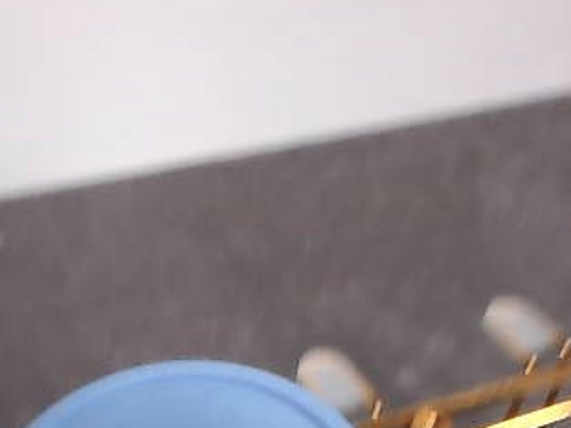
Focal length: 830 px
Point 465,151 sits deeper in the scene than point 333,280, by 17 centimetres.
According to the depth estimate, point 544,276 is 60 centimetres from the camera.
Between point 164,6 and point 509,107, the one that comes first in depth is point 164,6.
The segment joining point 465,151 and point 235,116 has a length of 20 centimetres.
